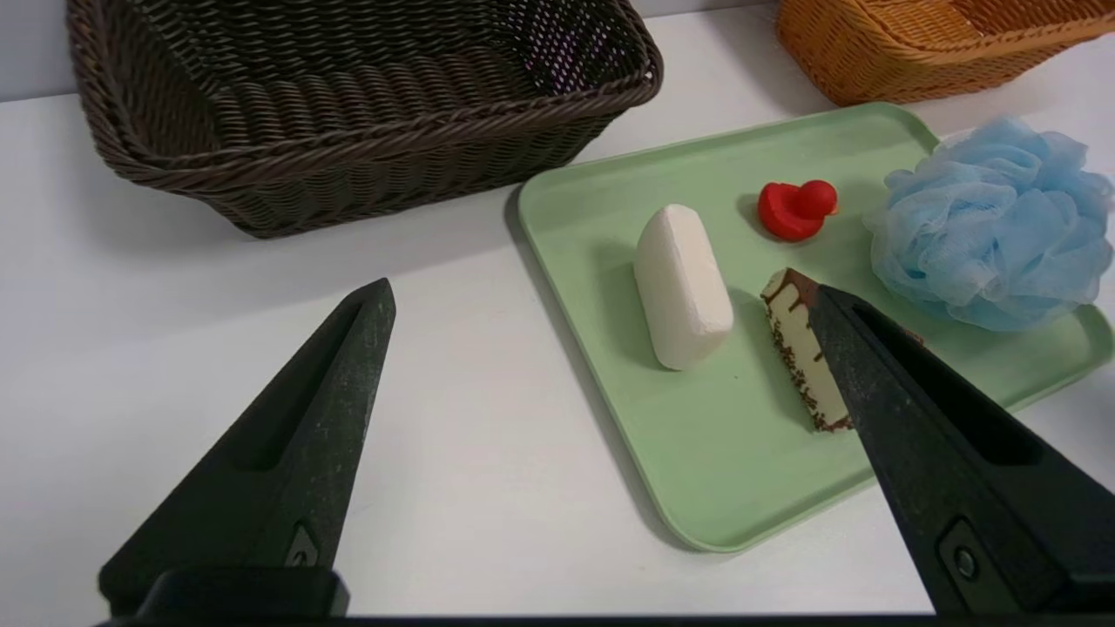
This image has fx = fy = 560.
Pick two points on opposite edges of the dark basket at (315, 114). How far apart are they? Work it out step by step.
Real size ≈ 25.8 cm
Opposite edges: (87, 118), (613, 118)
Apparent size = 613 − 87 = 526 px
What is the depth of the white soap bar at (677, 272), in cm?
32.3
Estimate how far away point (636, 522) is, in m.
0.300
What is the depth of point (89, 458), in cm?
27.6
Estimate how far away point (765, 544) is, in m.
0.305
